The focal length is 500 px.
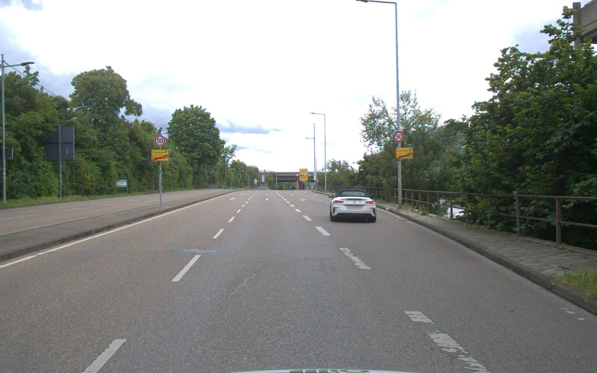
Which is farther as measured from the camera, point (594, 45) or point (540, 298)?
point (594, 45)

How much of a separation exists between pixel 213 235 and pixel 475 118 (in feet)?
30.3

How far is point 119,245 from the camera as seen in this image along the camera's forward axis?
12.0 m

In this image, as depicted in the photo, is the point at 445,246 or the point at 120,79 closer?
the point at 445,246

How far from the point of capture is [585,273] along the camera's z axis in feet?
24.0

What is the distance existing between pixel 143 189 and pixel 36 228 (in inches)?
1862

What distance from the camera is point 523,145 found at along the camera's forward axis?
43.7 ft

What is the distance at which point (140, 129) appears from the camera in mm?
57094

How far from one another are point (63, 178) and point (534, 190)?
35.5 metres

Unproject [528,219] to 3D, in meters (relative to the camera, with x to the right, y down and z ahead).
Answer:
(5.76, 0.87, 12.84)

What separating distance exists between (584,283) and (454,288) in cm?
175

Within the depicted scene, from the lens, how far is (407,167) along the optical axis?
35864 mm

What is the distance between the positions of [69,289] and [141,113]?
53.2 meters

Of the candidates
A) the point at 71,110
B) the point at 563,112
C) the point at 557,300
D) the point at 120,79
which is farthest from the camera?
the point at 120,79

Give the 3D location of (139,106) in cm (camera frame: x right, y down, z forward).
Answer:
(-1862, -831, 5713)

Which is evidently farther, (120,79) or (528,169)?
(120,79)

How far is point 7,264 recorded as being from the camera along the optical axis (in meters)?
9.09

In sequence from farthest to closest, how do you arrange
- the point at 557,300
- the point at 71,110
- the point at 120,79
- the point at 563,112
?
the point at 120,79, the point at 71,110, the point at 563,112, the point at 557,300

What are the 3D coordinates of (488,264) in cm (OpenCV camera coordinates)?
(359, 150, 971)

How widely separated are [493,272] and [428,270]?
1.13m

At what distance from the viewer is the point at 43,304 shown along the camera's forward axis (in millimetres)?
6206

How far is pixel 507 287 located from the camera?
25.3ft

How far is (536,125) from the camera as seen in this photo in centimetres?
1269
